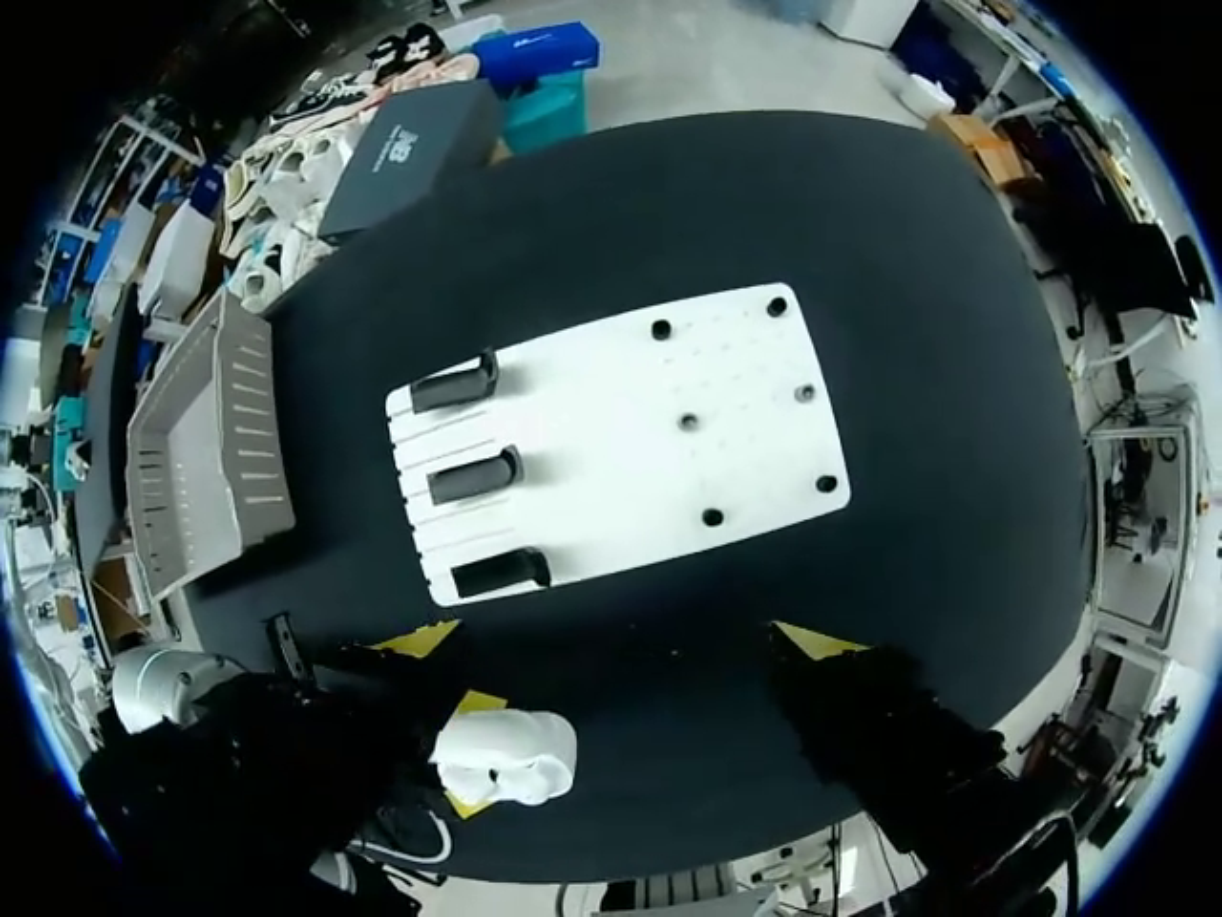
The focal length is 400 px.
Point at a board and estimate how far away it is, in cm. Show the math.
Location: (631, 430)
Endpoints: (584, 322), (646, 565)
Span in the image = √((646 − 584)² + (565 − 322)²) = 251 px
Real span ≈ 16.1 cm
Depth = focal length × real span ÷ span in the image = 400 × 16.1 ÷ 251 = 25.7 cm
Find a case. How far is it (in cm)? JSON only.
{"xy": [508, 753], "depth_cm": 10.1}
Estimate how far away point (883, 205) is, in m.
0.24
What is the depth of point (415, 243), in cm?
26.2
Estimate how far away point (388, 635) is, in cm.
27.2
